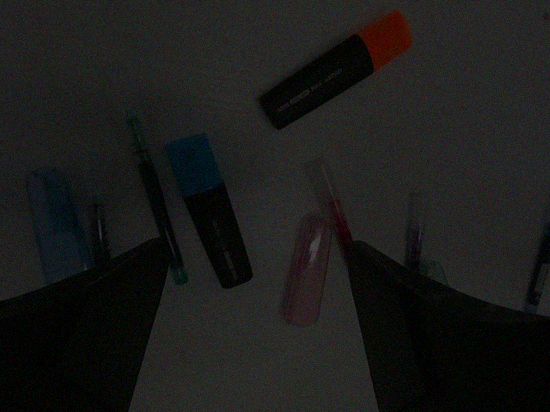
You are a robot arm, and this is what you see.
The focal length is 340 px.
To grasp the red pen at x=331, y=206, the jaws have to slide right.
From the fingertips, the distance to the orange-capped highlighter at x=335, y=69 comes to 0.128 m.
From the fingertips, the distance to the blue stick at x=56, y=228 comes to 0.125 m.
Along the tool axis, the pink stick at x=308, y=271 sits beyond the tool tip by 0.039 m.
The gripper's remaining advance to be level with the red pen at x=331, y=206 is 0.075 m.
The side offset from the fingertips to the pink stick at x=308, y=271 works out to 0.034 m right.
